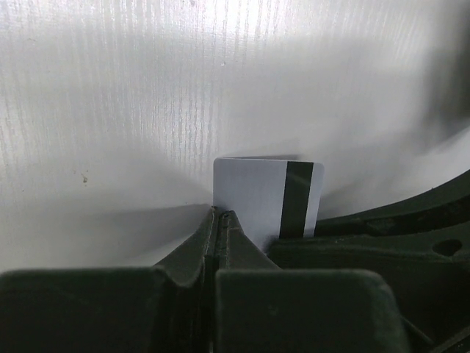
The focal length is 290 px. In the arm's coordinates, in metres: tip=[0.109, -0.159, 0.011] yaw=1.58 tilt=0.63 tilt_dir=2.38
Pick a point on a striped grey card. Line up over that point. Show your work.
Striped grey card: at (273, 194)
Where the gripper would land: (221, 213)
Offset right in the image ≈ 0.024 m
Offset up in the image ≈ 0.011 m
Image right, in the arm's axes = (cos(yaw), sin(yaw)) = (cos(1.58), sin(1.58)) = (-0.009, 1.000)
Image up, in the arm's axes = (-sin(yaw), cos(yaw)) = (-1.000, -0.009)
Move = offset right × image right + offset up × image up = 0.024 × (-0.009, 1.000) + 0.011 × (-1.000, -0.009) = (-0.011, 0.024) m
Target = tip + move = (0.109, -0.159) + (-0.011, 0.024) = (0.098, -0.135) m
Length of the move = √((-0.011)² + 0.024²) = 0.026 m
Lined up to begin with (within 0.02 m)? 0.026 ≥ 0.02, so no
